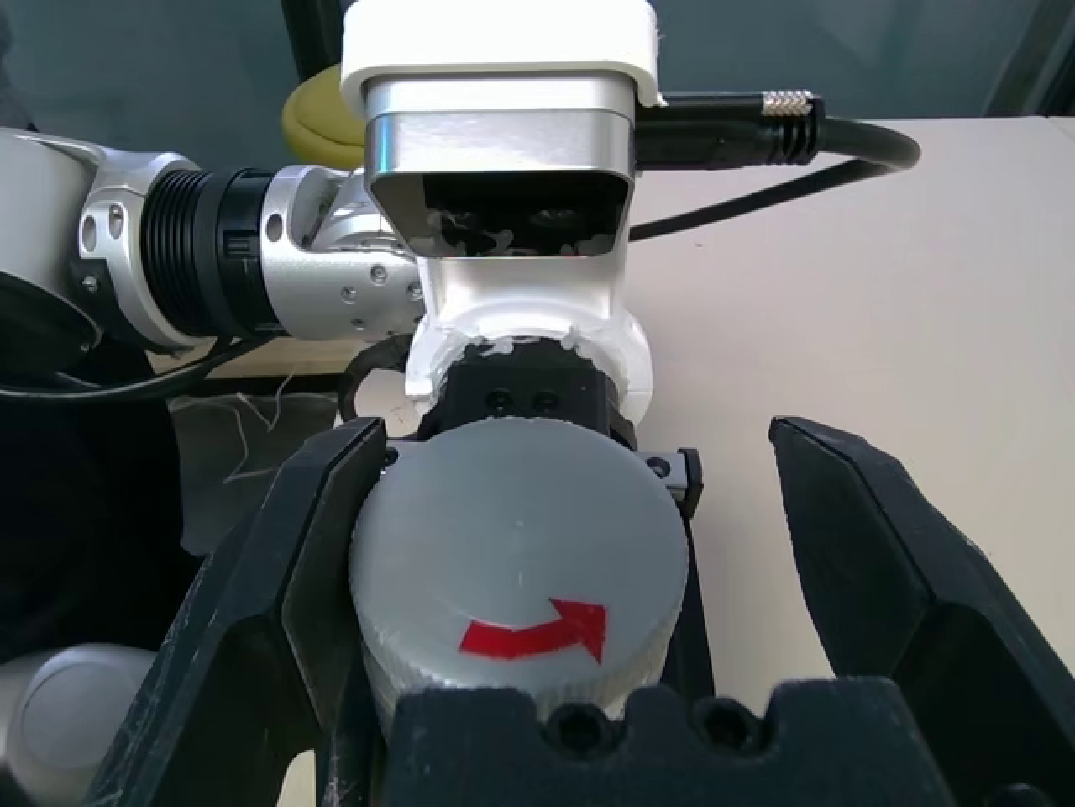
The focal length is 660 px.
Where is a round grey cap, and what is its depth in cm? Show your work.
Location: (521, 547)
Edges: (351, 577), (688, 559)
Size in the image = sqrt((688 - 351)^2 + (577 - 559)^2) = 337 px
Real size ≈ 5.0 cm
Distance from the camera = focal length * real size / size in the image = 660 * 5.0 / 337 = 9.8 cm
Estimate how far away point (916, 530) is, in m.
0.087
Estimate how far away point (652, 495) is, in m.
0.107
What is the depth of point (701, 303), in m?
0.440
